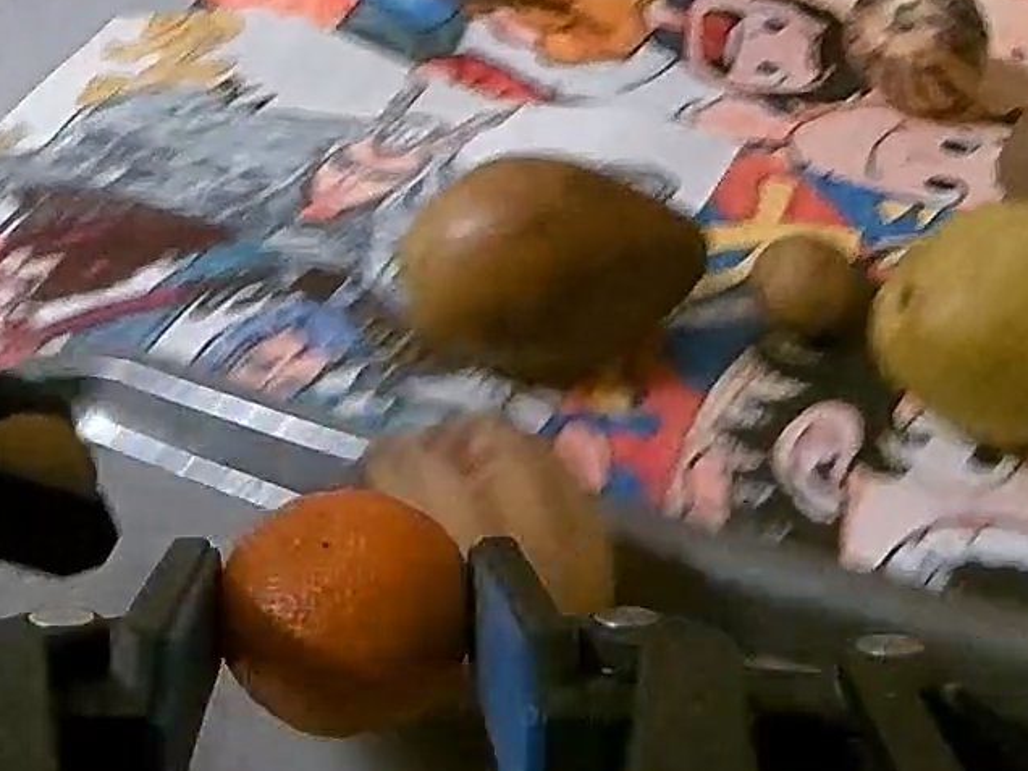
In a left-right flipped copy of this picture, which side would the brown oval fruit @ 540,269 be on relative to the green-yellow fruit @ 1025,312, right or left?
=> Right.
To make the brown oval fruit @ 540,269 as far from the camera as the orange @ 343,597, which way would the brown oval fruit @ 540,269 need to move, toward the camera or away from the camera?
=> Toward the camera.
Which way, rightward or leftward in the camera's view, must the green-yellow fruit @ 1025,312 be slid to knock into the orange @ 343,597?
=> Leftward.
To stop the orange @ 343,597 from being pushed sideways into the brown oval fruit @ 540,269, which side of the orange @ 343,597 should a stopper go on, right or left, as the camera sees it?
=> Right.
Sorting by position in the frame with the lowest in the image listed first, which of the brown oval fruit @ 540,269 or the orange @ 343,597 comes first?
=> The orange.
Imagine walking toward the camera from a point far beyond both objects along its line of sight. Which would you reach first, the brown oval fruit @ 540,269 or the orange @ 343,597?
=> The brown oval fruit.
